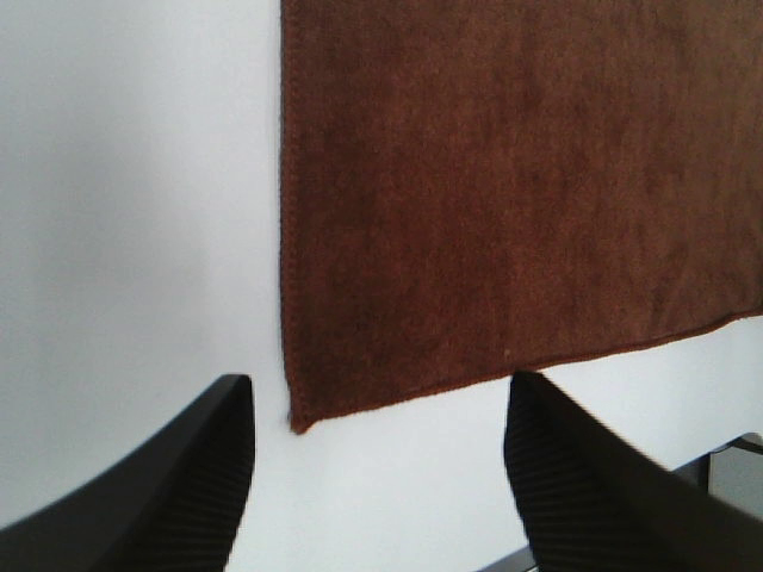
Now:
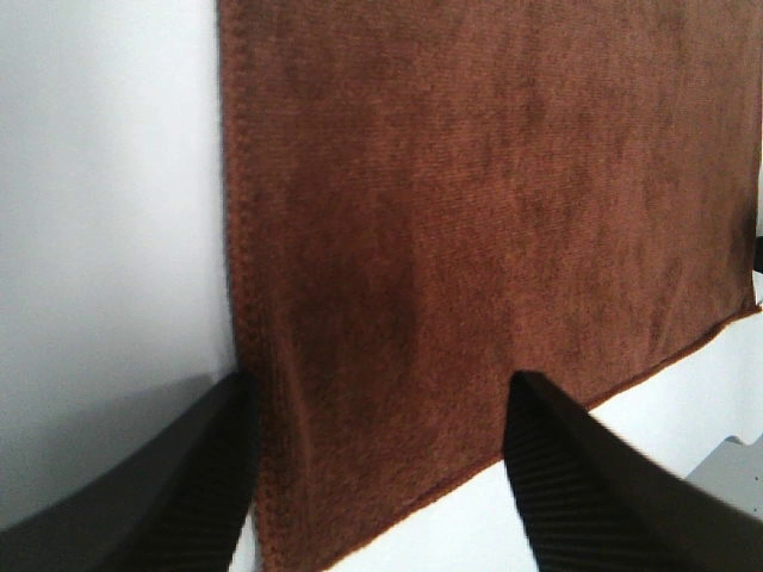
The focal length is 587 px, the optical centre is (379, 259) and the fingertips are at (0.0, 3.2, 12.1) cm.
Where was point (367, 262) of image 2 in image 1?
[385, 196]
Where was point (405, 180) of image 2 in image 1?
[417, 139]
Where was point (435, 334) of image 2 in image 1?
[440, 262]
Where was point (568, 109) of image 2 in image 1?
[564, 98]
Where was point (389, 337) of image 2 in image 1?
[401, 257]
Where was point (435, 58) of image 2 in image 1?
[443, 50]
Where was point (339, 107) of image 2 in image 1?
[365, 79]
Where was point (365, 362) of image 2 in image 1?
[381, 273]
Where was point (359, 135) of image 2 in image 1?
[380, 100]
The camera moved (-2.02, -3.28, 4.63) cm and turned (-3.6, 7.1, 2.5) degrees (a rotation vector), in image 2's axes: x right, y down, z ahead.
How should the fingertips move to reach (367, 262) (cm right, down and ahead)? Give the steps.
Same point in image 1: (385, 196)
Lens distortion: small
With the camera's turn undone = (385, 196) rotated by (3.6, -7.1, -2.5) degrees = (308, 159)
Shift in y = 159 − 262 = -103 px
Pixels from centre = 159 − 259 = -100 px
Depth = (focal length × move down − pixels from centre × move ahead) / shift = (587 × (-3.28) − (-100) × 4.63) / (-103) = (-1925.36 − (-463)) / (-103) = -1462.36 / (-103) = 14.2 cm
Right of the camera = (x − centre x) × depth / focal length = (367 − 379) × 14.2 / 587 = -0.3 cm
Down from the camera = (y − centre y) × depth / focal length = (262 − 259) × 14.2 / 587 = 0.1 cm
From the fingertips = (right, down, depth) − fingertips = (-0.3, 0.1, 14.2) − (0.0, 3.2, 12.1) = (-0.3, -3.1, 2.1) cm
Between the fingers? no
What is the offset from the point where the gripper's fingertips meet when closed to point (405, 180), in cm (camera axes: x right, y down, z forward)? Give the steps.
Same point in image 1: (417, 139)
Lens distortion: small
With the camera's turn undone = (417, 139) rotated by (3.6, -7.1, -2.5) degrees = (338, 100)
Shift in y = 100 − 180 = -80 px
Pixels from centre = 100 − 259 = -159 px
Depth = (focal length × move down − pixels from centre × move ahead) / shift = (587 × (-3.28) − (-159) × 4.63) / (-80) = (-1925.36 − (-736.17)) / (-80) = -1189.19 / (-80) = 14.9 cm
Right of the camera = (x − centre x) × depth / focal length = (405 − 379) × 14.9 / 587 = 0.7 cm
Down from the camera = (y − centre y) × depth / focal length = (180 − 259) × 14.9 / 587 = -2.0 cm
From the fingertips = (right, down, depth) − fingertips = (0.7, -2.0, 14.9) − (0.0, 3.2, 12.1) = (0.7, -5.2, 2.8) cm
Between the fingers? no
